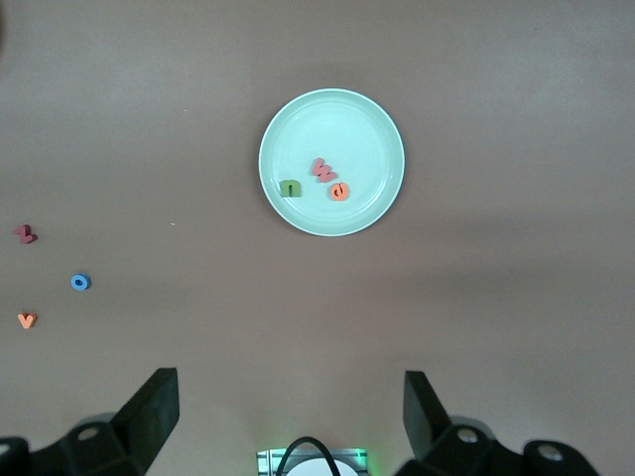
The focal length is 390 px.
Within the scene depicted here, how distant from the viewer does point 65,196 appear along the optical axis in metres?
0.56

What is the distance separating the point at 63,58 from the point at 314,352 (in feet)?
1.82

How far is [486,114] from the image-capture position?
0.53 m

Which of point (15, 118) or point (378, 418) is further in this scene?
point (378, 418)

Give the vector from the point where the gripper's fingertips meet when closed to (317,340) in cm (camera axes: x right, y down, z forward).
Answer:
(0.6, 10.4, 45.9)

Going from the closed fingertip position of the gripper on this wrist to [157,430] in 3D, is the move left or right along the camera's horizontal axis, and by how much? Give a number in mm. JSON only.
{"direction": "left", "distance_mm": 45}

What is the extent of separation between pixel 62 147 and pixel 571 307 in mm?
808

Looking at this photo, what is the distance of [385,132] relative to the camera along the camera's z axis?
0.52m

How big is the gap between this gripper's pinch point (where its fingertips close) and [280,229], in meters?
0.42

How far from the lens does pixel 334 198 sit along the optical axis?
550 millimetres

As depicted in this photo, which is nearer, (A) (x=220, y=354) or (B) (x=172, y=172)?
(B) (x=172, y=172)

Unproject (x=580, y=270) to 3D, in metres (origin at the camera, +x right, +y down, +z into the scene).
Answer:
(0.406, 0.048, 0.592)

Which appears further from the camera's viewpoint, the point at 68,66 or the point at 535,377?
the point at 535,377

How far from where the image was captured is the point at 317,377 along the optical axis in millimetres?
641

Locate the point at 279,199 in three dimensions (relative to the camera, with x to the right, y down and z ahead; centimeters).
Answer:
(-5.8, -5.6, 54.5)

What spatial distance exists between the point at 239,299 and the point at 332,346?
16.9 centimetres

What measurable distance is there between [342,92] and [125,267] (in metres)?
0.41

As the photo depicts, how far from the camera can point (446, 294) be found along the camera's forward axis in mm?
602

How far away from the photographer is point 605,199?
0.56m

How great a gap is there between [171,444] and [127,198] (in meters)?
0.44

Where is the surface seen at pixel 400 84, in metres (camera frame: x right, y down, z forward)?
(0.109, -0.210, 0.518)

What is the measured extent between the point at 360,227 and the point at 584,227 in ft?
1.12

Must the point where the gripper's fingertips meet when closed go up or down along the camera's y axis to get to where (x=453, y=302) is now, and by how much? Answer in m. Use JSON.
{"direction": "down", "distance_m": 0.041}

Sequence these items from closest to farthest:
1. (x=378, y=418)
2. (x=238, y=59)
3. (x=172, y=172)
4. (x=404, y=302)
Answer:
(x=238, y=59)
(x=172, y=172)
(x=404, y=302)
(x=378, y=418)

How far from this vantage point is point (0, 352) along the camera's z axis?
0.62 metres

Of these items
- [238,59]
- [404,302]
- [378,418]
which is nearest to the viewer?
[238,59]

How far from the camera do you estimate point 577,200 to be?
0.56 m
